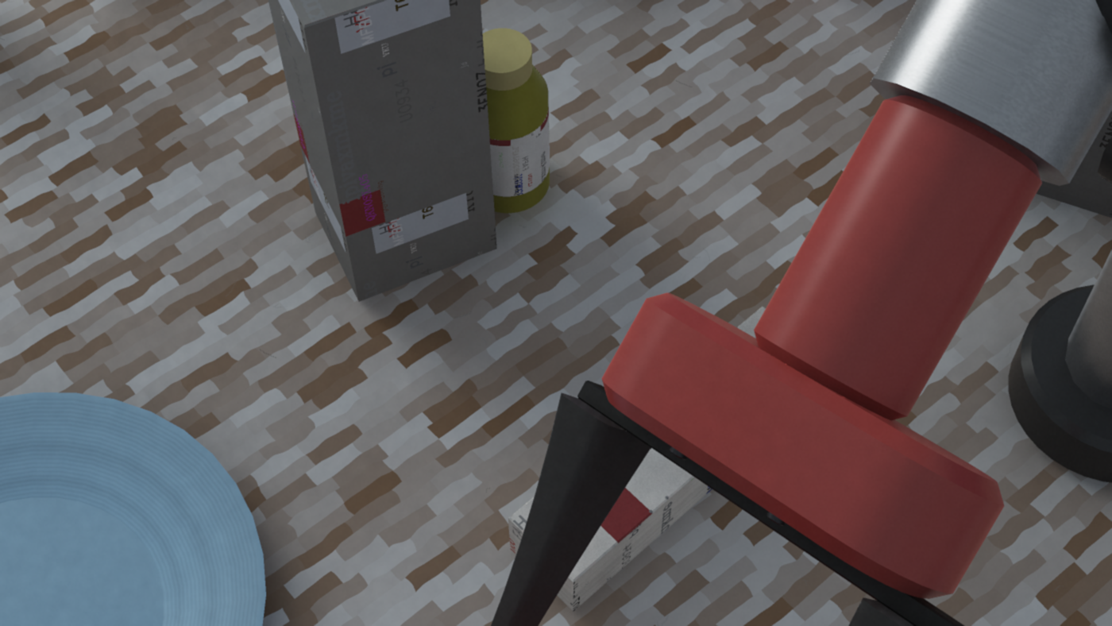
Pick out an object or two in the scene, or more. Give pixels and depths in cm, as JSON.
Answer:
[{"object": "bottle", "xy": [516, 121], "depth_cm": 80.5}]

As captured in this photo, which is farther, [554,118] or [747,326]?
[554,118]

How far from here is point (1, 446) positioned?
77.3 centimetres

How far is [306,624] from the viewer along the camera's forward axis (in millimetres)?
735

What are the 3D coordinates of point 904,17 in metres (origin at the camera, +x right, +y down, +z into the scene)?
(0.206, -0.175, 0.943)

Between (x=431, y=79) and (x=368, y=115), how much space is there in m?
0.033

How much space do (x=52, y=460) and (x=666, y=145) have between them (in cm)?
36.7

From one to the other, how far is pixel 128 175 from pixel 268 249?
3.83 inches

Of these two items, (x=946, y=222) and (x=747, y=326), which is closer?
(x=946, y=222)

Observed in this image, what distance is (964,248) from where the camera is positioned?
39.7cm

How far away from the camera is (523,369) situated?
0.811 meters

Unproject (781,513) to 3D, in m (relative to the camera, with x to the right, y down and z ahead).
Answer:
(0.056, 0.050, 0.394)

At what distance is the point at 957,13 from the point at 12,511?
0.544m

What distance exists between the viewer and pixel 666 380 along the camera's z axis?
41.9 cm

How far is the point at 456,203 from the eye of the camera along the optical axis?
2.637ft

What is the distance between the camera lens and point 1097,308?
72.5 centimetres

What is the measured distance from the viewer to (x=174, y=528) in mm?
752

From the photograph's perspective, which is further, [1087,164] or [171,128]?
[171,128]
